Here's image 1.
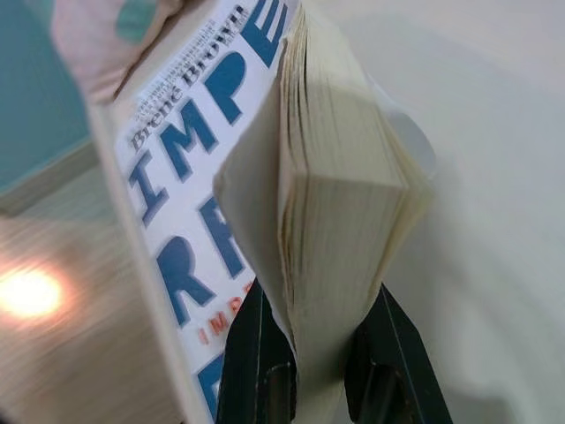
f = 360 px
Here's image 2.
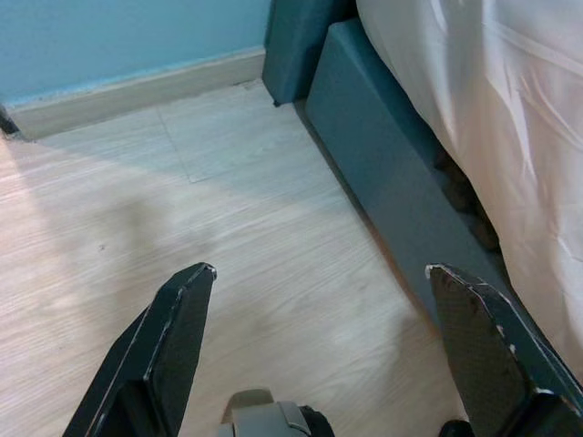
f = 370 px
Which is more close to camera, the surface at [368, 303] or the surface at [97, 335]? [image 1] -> The surface at [368, 303], by the look of it.
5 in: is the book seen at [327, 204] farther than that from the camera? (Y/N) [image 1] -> N
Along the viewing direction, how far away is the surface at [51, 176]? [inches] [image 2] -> Looks like 24.6 in.
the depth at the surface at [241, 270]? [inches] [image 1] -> Roughly 4.8 in.
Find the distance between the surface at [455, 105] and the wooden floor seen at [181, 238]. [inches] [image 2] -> I get 17.8 in.
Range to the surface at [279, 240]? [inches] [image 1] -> It's roughly 2.4 in from the lens.
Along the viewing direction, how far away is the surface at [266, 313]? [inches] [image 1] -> The depth is 2.8 in.
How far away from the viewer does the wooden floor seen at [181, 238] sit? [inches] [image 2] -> Its depth is about 24.5 in.
